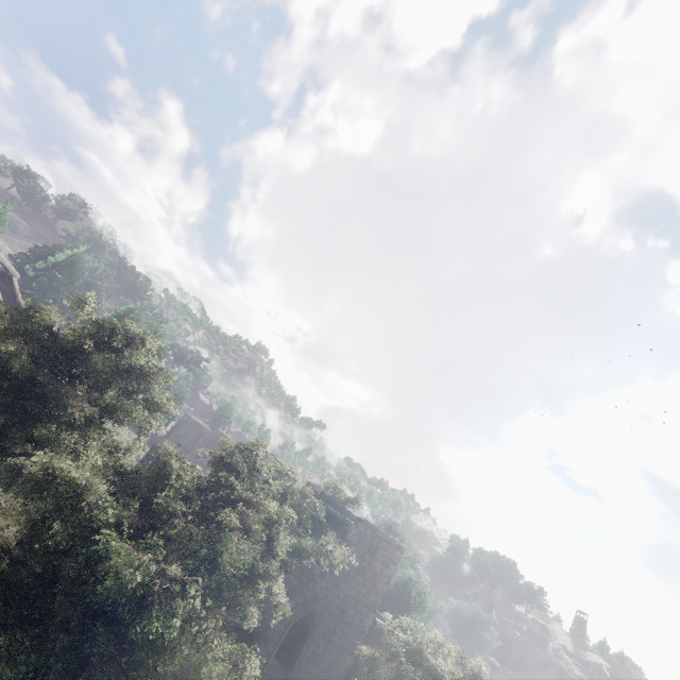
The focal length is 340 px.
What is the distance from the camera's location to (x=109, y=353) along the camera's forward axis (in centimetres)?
1509

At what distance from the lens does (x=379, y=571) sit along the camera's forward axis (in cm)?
2194

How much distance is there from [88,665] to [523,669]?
350 feet

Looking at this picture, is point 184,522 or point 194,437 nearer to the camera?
point 184,522

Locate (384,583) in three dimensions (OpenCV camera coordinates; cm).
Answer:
(284, 1572, 2192)

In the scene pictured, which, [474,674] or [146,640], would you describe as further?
[474,674]

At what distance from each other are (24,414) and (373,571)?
20.4 metres

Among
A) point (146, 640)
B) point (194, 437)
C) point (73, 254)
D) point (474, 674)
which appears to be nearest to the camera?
point (146, 640)

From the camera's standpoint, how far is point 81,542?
738 cm

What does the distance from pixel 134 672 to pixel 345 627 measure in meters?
17.1

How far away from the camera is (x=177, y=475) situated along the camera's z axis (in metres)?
9.89

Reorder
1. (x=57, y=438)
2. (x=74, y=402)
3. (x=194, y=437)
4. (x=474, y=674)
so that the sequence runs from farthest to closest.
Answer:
(x=194, y=437), (x=474, y=674), (x=74, y=402), (x=57, y=438)

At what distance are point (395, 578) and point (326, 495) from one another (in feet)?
46.2

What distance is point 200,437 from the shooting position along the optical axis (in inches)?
1975

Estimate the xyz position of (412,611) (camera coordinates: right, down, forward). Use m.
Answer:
(6.70, 25.00, 31.31)

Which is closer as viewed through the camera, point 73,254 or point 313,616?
point 313,616

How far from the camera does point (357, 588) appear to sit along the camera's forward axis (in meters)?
21.1

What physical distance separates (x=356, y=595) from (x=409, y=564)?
89.0 feet

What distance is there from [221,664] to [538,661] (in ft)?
350

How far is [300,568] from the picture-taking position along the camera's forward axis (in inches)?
789

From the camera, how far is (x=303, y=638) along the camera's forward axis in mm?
23297

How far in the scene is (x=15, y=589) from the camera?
6832 millimetres

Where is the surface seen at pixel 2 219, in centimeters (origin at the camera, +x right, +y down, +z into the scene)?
(-2786, -996, 2808)
